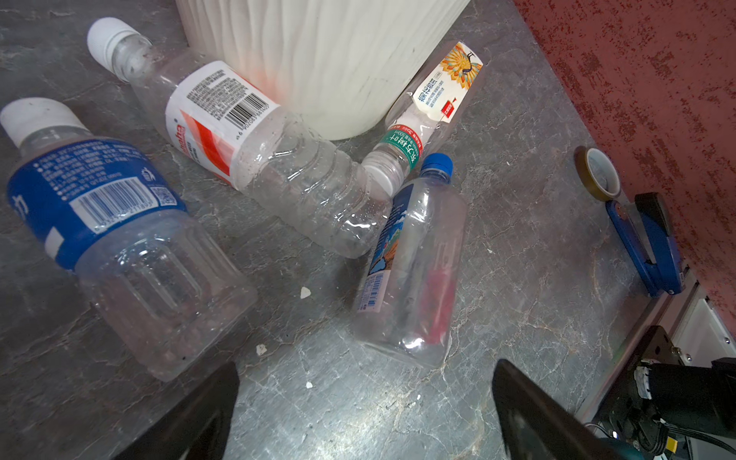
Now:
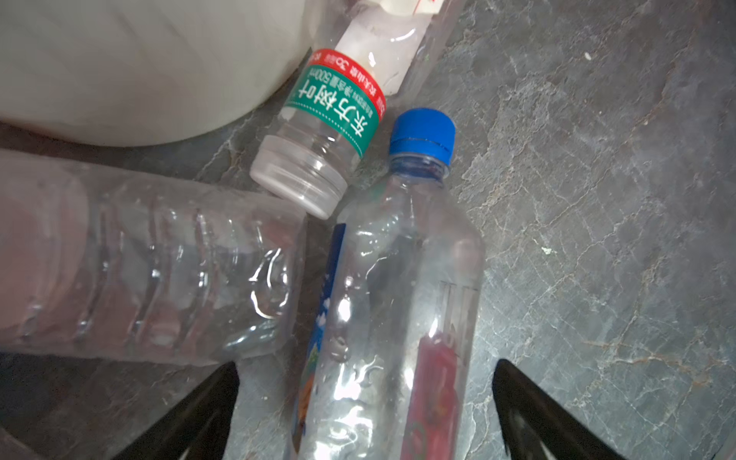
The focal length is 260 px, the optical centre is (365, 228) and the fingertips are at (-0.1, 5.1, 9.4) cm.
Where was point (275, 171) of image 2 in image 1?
[377, 165]
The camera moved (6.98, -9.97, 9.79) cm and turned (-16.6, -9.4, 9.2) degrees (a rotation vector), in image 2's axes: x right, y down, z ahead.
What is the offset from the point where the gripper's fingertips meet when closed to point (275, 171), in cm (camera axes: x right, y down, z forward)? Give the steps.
Same point in image 1: (377, 165)
Lens distortion: small
Without the rotation = (377, 165) rotated by (16.6, 9.4, -9.2) degrees = (406, 69)
Disparity in x = 406 − 275 = 131 px
Pixels from centre = 406 − 365 = 41 px
Depth = (focal length × move right − pixels from centre × move ahead) ÷ disparity = (260 × 6.98 − 41 × 9.79) ÷ 131 = (1814.8 − 401.39) ÷ 131 = 1413.41 ÷ 131 = 10.8 cm
Right of the camera ≈ -3.7 cm
Down from the camera ≈ -2.2 cm
From the fingertips = (right, down, depth) − fingertips = (-3.7, -2.2, 10.8) − (-0.1, 5.1, 9.4) = (-3.6, -7.3, 1.4) cm
Is that point where the fingertips would close? no
